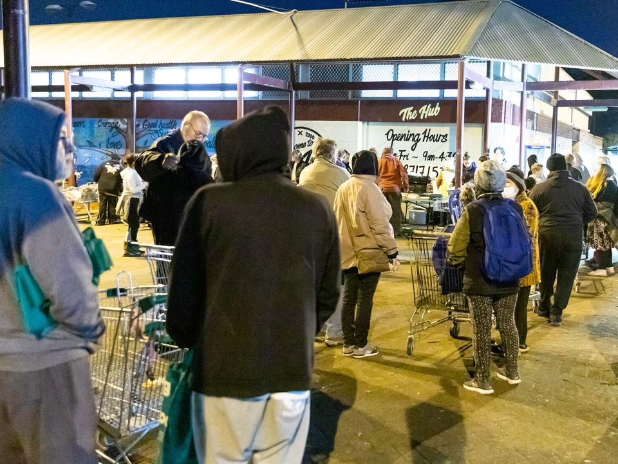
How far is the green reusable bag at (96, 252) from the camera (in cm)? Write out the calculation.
Opposite edges: (85, 228), (98, 284)
Real size ≈ 23.8 cm
Apparent size = √((98 − 85)² + (284 − 228)²) = 57 px
Focal length ≈ 630 px
Distance from the camera = focal length × real size / apparent size = 630 × 23.8 / 57 = 263.1 cm
